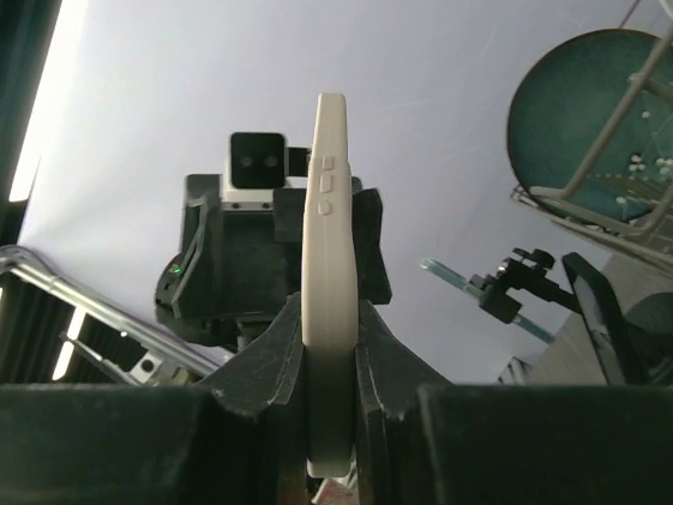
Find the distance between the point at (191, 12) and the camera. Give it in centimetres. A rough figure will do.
73 cm
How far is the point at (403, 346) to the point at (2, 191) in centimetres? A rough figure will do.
263 cm
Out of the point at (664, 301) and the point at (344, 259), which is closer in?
the point at (344, 259)
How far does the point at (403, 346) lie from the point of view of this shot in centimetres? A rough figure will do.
10 cm
